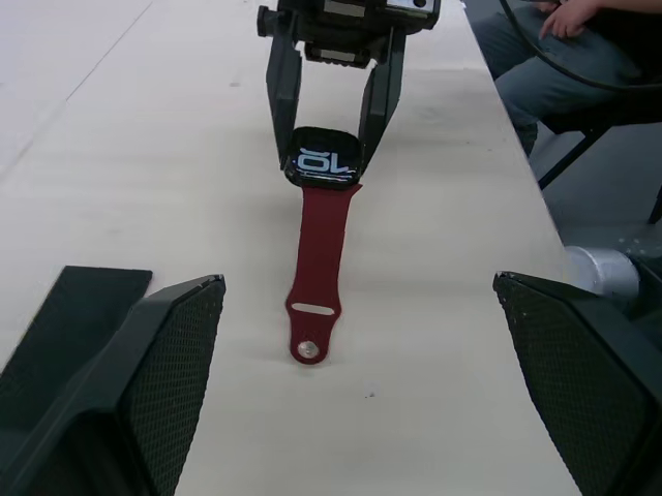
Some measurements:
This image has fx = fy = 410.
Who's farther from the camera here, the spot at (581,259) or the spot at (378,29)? the spot at (581,259)
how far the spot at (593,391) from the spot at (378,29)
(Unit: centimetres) approximately 18.0 cm
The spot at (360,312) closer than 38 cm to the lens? yes
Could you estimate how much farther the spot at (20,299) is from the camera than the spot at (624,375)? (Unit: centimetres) approximately 18.3 cm
